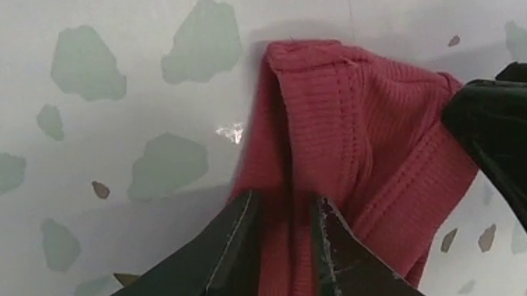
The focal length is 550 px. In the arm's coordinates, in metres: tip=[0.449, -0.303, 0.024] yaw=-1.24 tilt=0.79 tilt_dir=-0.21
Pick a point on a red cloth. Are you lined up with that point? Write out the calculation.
Red cloth: pixel (347, 129)
Where the gripper would land if lowered straight down: (276, 196)
Offset right in the picture ≈ 0.017 m
Offset up in the picture ≈ 0.019 m
Picture right, in the arm's axes = (cos(yaw), sin(yaw)) = (cos(-1.24), sin(-1.24)) = (0.325, -0.946)
Picture up, in the arm's axes = (-sin(yaw), cos(yaw)) = (0.946, 0.325)
Move = offset right · picture right + offset up · picture up = 0.017 · (0.325, -0.946) + 0.019 · (0.946, 0.325) = (0.023, -0.010) m
Goal = tip + move = (0.449, -0.303) + (0.023, -0.010) = (0.472, -0.313) m
Distance to move = √(0.023² + (-0.010)²) = 0.025 m
Lined up (within 0.02 m)? 0.025 ≥ 0.02, so no
